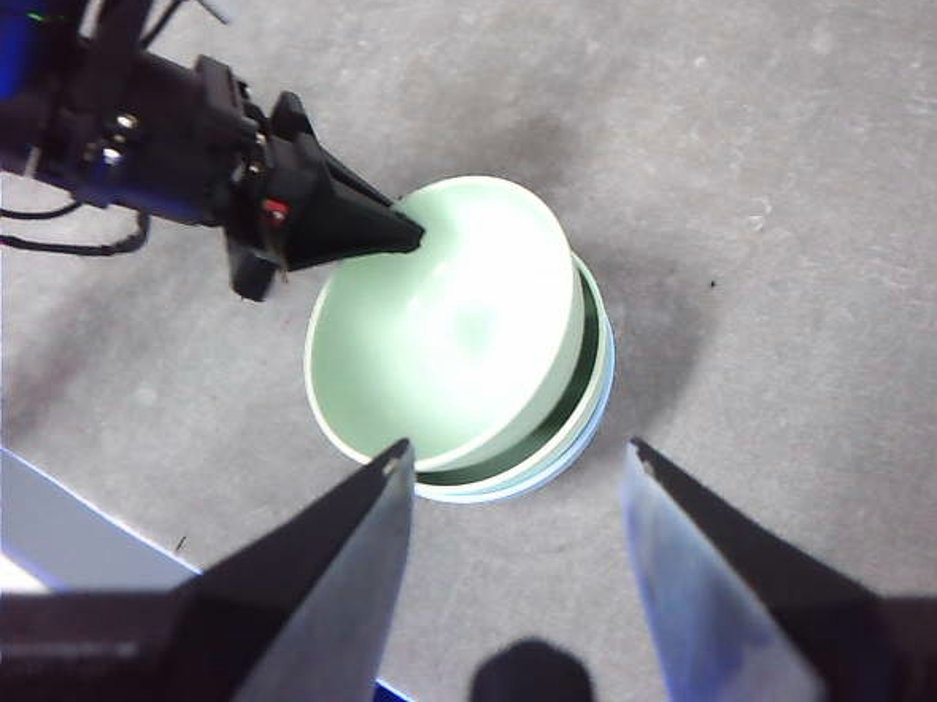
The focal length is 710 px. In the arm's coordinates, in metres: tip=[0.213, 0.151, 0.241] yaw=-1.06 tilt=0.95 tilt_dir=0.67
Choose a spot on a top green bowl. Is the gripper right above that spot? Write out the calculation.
Top green bowl: pixel (442, 345)
Going straight down, the gripper lands at: (623, 641)
Error right in the picture ≈ -0.077 m
Error up in the picture ≈ 0.130 m
Picture right, in the arm's axes = (cos(yaw), sin(yaw)) = (cos(-1.06), sin(-1.06)) = (0.489, -0.872)
Picture up, in the arm's axes = (-sin(yaw), cos(yaw)) = (0.872, 0.489)
Move = error right * picture right + error up * picture up = -0.077 * (0.489, -0.872) + 0.130 * (0.872, 0.489) = (0.076, 0.131) m
Target = tip + move = (0.213, 0.151) + (0.076, 0.131) = (0.289, 0.282) m
Distance to move = sqrt(0.076^2 + 0.131^2) = 0.151 m
Lined up (within 0.02 m)? 0.151 >= 0.02, so no
